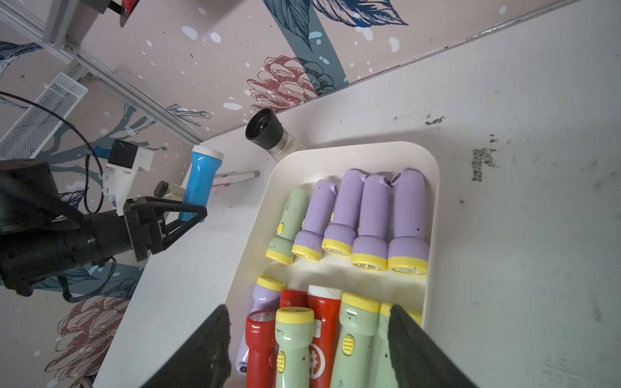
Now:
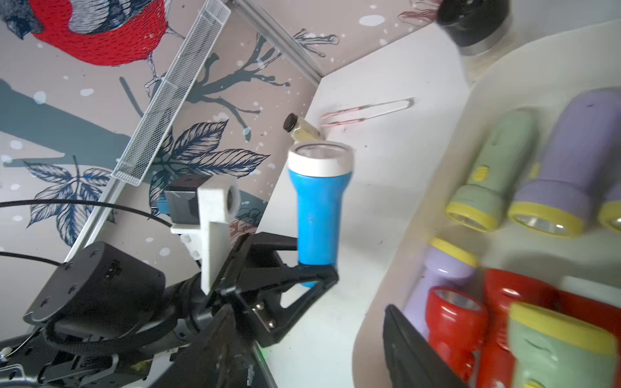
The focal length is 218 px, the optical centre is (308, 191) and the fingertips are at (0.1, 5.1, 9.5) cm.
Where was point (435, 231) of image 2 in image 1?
[261, 270]
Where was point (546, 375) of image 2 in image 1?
[285, 346]
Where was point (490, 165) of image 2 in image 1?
[284, 222]
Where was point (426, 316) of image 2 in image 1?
[245, 336]
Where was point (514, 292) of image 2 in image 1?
[288, 302]
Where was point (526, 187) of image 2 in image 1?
[297, 235]
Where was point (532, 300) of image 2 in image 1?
[295, 304]
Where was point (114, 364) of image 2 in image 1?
out of view
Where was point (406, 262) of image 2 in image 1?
[241, 298]
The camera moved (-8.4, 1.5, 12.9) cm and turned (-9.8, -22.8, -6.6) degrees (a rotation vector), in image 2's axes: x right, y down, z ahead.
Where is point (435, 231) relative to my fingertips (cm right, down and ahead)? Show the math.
In image 1: (261, 270)
Lens distortion: small
With the camera's turn undone = (261, 270) rotated by (9.8, 22.8, 6.6) degrees = (343, 228)
Disparity in x = 343 - 435 = -92 px
Pixels from centre = 343 - 308 = 35 px
Depth = (focal length * move right - pixels from centre * move ahead) / disparity = (218 * (-8.4) - 35 * 12.9) / (-92) = (-1831.2 - 451.5) / (-92) = -2282.7 / (-92) = 24.8 cm
Right of the camera ~ 14.5 cm
Down from the camera ~ 4.2 cm
Offset = (right, down, depth) - fingertips = (14.5, 4.2, 24.8) - (0.1, 5.1, 9.5) = (14.4, -0.9, 15.3) cm
Between the fingers? no
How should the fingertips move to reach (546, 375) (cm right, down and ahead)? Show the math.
In image 1: (285, 346)
Lens distortion: small
With the camera's turn undone = (285, 346) rotated by (9.8, 22.8, 6.6) degrees = (357, 300)
Disparity in x = 357 - 546 = -189 px
Pixels from centre = 357 - 308 = 49 px
Depth = (focal length * move right - pixels from centre * move ahead) / disparity = (218 * (-8.4) - 49 * 12.9) / (-189) = (-1831.2 - 632.1) / (-189) = -2463.3 / (-189) = 13.0 cm
Right of the camera ~ 14.2 cm
Down from the camera ~ 10.2 cm
Offset = (right, down, depth) - fingertips = (14.2, 10.2, 13.0) - (0.1, 5.1, 9.5) = (14.1, 5.1, 3.5) cm
Between the fingers? no
